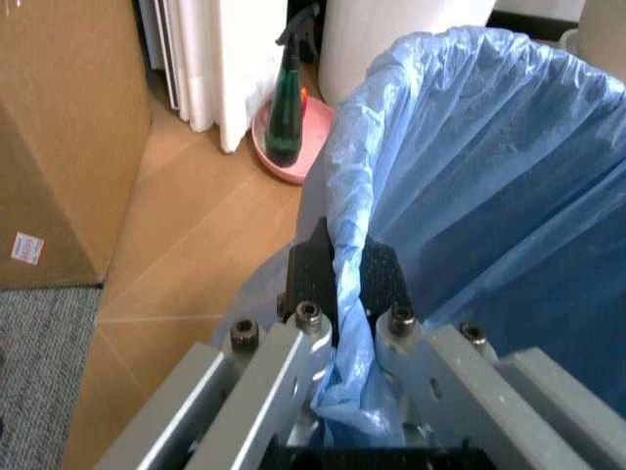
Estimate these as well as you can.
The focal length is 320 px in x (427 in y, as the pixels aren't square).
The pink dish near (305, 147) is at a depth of seventy-two centimetres.
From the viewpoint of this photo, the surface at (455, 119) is seventeen centimetres away.
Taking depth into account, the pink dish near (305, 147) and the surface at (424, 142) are fifty-six centimetres apart.
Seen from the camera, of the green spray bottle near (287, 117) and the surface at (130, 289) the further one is the green spray bottle near (287, 117).
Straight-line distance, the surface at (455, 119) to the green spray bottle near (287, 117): forty-nine centimetres.
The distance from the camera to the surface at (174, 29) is fifty-eight centimetres.
